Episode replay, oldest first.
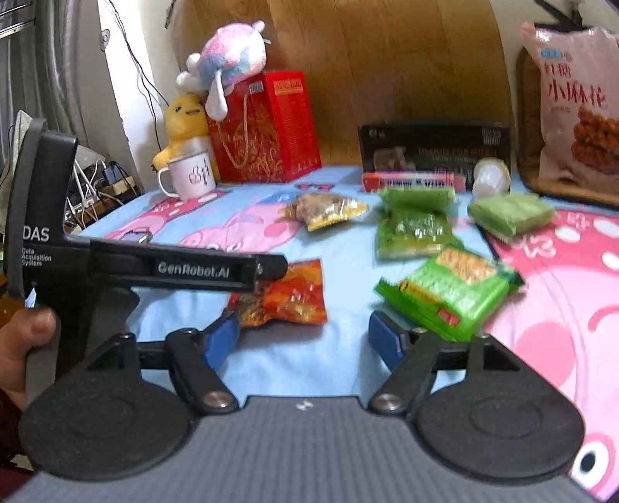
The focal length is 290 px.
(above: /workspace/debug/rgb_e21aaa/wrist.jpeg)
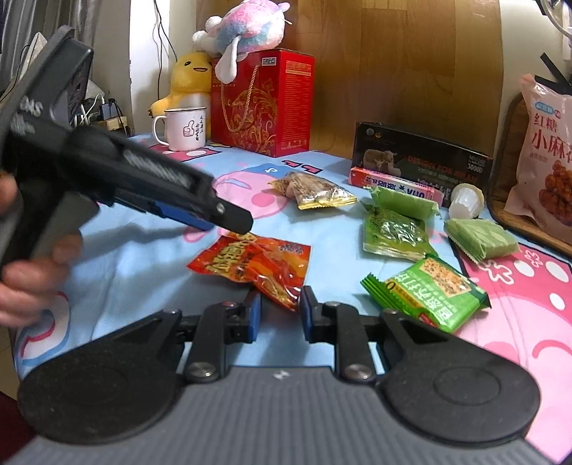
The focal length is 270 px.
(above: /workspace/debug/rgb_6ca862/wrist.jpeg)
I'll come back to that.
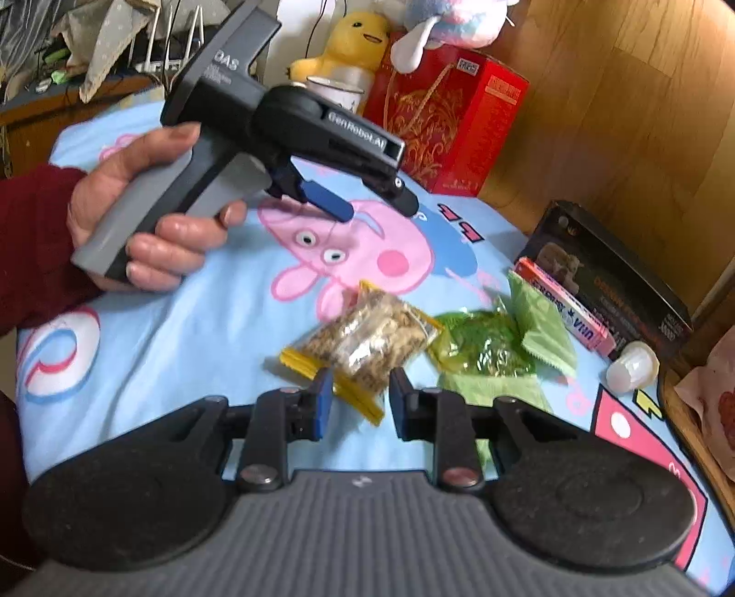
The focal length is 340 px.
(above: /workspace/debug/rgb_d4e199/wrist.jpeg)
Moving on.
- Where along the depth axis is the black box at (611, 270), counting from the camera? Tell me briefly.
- Approximately 263 millimeters.
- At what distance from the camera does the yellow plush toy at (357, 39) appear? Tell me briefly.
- 421 millimeters or so.
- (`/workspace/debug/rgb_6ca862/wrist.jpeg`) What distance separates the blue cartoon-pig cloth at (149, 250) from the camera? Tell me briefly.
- It's roughly 212 millimeters from the lens.
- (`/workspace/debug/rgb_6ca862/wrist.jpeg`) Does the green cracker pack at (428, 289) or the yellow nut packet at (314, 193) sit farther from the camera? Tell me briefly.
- The yellow nut packet is further.
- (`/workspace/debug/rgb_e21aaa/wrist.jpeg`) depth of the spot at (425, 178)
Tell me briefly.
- 313 millimeters or so.
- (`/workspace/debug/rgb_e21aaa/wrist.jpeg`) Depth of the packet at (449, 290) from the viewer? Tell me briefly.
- Around 145 millimeters.
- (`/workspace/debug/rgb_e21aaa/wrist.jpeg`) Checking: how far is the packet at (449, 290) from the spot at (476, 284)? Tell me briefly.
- The distance is about 17 millimeters.
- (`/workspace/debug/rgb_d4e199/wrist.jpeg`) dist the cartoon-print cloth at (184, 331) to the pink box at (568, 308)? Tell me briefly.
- approx 315 millimeters
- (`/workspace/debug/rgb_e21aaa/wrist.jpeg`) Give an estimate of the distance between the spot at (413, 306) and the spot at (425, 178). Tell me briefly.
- ~217 millimeters
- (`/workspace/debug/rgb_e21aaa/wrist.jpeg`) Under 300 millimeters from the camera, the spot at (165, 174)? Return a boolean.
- false
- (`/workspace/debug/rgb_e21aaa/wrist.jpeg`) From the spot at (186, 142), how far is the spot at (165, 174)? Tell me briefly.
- approx 89 millimeters
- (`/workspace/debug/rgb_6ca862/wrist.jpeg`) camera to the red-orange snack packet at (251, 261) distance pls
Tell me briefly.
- Roughly 157 millimeters.
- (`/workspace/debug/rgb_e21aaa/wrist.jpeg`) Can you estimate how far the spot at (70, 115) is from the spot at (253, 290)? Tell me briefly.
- Looks like 1293 millimeters.
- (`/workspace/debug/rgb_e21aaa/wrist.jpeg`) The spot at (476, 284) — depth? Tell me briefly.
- Maybe 142 millimeters.
